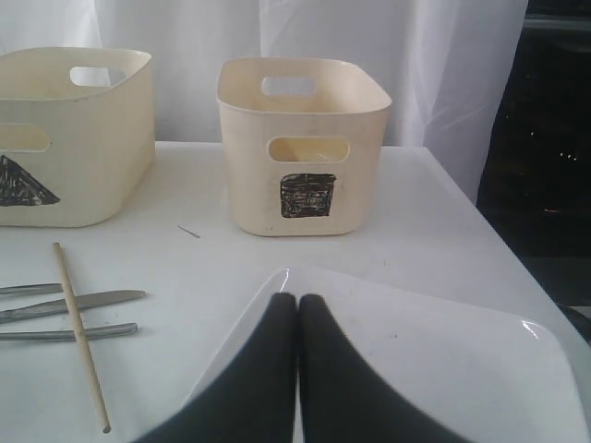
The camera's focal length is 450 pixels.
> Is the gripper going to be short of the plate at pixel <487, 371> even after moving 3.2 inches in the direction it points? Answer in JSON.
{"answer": true}
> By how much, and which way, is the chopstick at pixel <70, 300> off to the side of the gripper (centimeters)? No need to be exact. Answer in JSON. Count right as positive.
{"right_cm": -18}
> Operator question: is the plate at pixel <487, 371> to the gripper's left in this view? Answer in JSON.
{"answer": false}
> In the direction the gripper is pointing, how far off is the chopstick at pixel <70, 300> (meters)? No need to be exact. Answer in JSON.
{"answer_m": 0.22}
